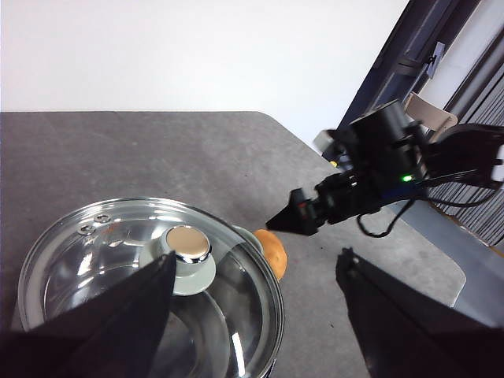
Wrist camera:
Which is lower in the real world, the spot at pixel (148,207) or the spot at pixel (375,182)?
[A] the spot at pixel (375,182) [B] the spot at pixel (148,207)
[B]
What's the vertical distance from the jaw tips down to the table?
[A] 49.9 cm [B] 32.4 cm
[B]
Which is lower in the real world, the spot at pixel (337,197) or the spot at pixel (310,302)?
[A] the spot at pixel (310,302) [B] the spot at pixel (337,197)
[A]
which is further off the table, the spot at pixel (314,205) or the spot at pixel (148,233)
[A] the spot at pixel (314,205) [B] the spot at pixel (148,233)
[A]
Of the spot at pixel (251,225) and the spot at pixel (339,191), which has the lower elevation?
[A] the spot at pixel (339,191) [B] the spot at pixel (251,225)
[B]
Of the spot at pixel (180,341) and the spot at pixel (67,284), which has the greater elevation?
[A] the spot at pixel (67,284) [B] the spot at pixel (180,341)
[A]
